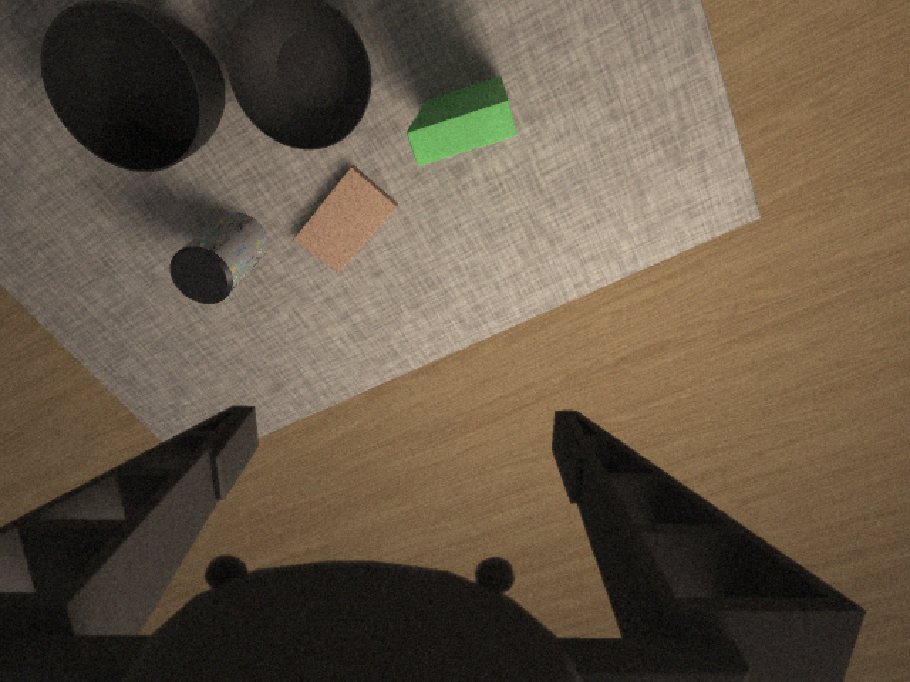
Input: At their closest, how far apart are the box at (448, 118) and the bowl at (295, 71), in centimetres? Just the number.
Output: 5
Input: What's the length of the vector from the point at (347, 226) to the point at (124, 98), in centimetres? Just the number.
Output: 27
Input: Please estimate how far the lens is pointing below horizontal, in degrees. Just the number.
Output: 59
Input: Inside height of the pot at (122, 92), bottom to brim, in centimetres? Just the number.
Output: 9
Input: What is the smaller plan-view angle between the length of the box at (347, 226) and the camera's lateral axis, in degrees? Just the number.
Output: 48
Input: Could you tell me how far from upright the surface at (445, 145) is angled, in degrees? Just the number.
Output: 90
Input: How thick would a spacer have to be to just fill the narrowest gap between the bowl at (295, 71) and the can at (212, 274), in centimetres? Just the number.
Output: 12
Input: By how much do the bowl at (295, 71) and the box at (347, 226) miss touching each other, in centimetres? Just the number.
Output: 4
